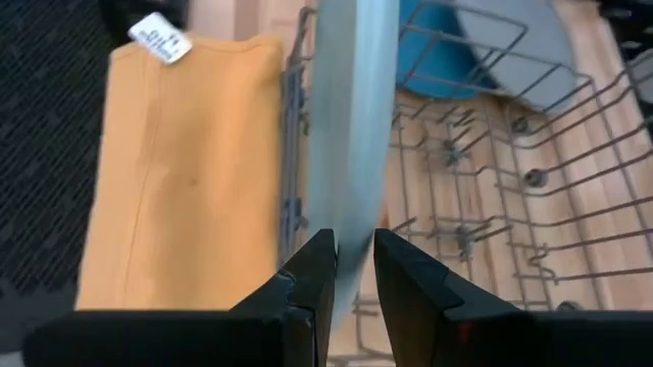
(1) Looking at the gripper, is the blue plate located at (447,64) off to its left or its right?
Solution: right
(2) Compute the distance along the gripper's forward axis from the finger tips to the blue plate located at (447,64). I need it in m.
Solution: 0.383 m
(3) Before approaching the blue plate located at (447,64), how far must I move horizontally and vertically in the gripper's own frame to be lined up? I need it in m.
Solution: right by 0.150 m / up by 0.060 m
